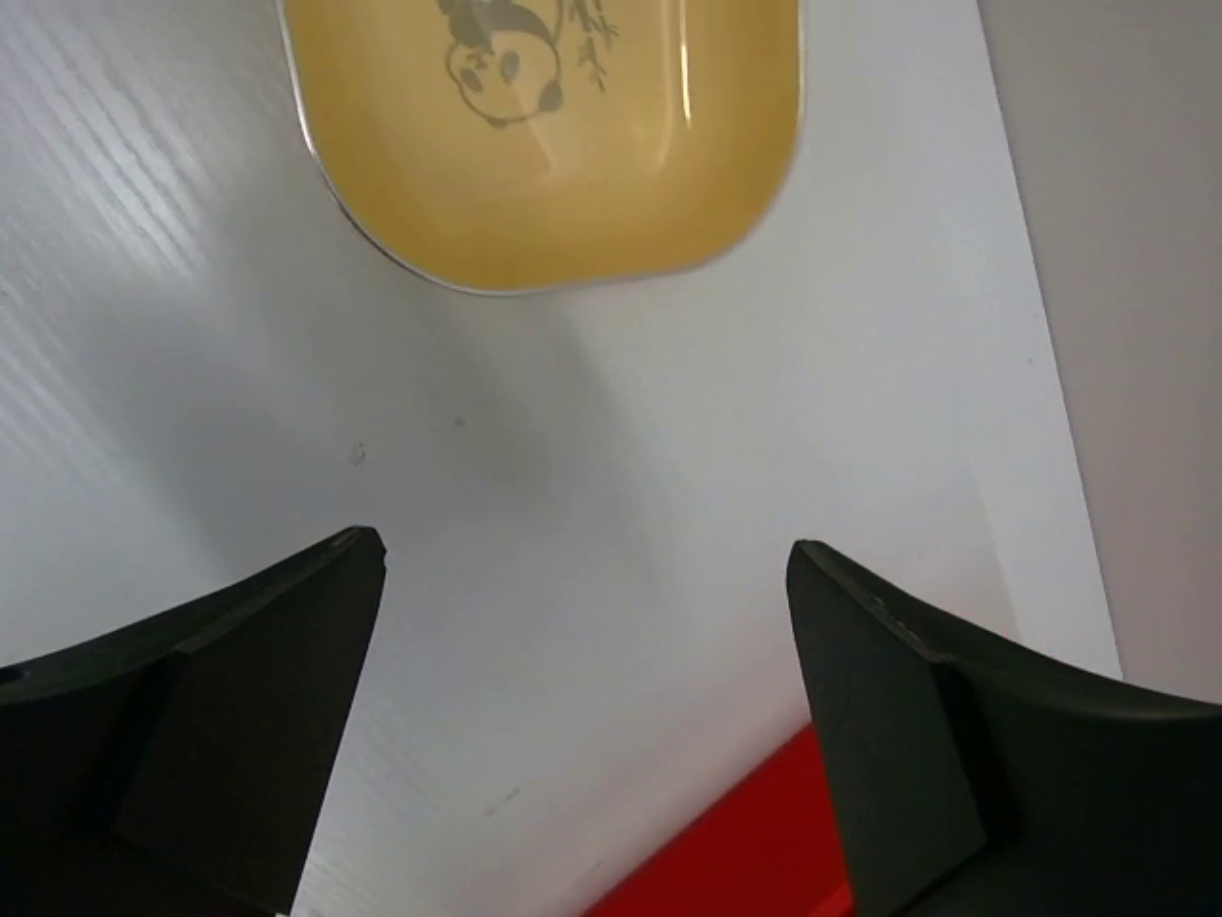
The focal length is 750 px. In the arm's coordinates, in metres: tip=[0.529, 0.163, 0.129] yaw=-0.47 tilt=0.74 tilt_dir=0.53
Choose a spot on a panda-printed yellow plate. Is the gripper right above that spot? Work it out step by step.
Panda-printed yellow plate: at (520, 144)
Where the gripper would land: (445, 433)
Offset right in the picture ≈ 0.024 m
Offset up in the picture ≈ 0.087 m
Picture right, in the arm's axes = (cos(yaw), sin(yaw)) = (cos(-0.47), sin(-0.47)) = (0.892, -0.453)
Picture up, in the arm's axes = (-sin(yaw), cos(yaw)) = (0.453, 0.892)
Move = offset right × picture right + offset up × picture up = 0.024 × (0.892, -0.453) + 0.087 × (0.453, 0.892) = (0.061, 0.067) m
Target = tip + move = (0.529, 0.163) + (0.061, 0.067) = (0.590, 0.230) m
Length of the move = √(0.061² + 0.067²) = 0.091 m
Lined up (within 0.02 m)? 0.091 ≥ 0.02, so no
